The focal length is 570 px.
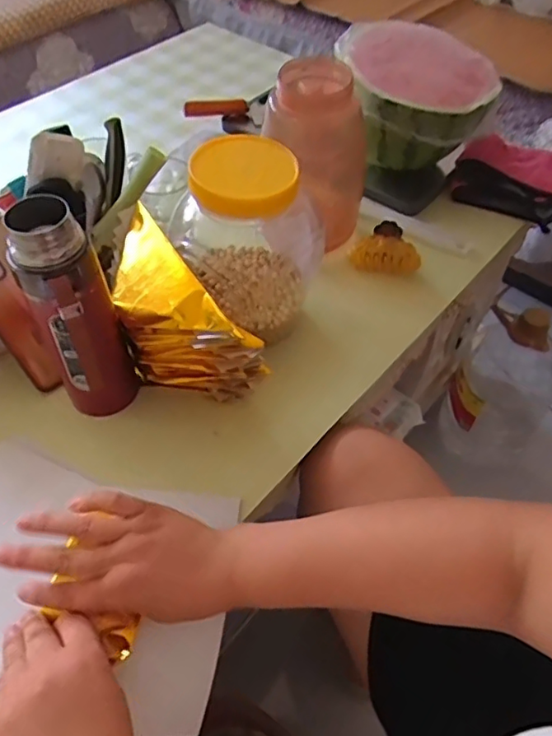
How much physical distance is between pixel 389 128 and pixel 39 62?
1.050 m

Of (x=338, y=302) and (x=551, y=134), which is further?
(x=551, y=134)

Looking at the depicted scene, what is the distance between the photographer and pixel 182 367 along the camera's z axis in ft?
1.731

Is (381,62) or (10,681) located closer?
(10,681)

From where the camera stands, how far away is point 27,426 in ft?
1.845

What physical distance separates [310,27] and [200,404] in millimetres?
1110

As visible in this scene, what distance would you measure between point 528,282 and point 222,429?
40.80 inches

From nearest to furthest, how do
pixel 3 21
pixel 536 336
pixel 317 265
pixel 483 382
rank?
pixel 317 265
pixel 536 336
pixel 483 382
pixel 3 21

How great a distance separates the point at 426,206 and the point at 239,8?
0.943 metres

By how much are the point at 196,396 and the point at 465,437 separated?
646 millimetres

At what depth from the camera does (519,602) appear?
1.150ft

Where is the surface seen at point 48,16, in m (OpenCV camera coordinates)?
(-0.531, -0.821, 1.320)

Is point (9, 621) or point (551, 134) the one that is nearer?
point (9, 621)

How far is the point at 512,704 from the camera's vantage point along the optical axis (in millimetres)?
470

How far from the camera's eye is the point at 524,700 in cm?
46.7

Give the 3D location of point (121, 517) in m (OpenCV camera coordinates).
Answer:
(-0.113, 0.109, 0.414)

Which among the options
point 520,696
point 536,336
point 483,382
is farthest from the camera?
point 483,382

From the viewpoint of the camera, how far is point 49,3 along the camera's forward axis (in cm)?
130.9

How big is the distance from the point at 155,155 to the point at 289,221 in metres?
0.150

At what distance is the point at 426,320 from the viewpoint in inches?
26.33

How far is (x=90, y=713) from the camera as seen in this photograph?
343 mm

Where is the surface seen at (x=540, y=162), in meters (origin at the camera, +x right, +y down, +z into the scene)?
(0.371, -0.289, 0.796)

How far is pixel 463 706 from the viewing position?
484mm
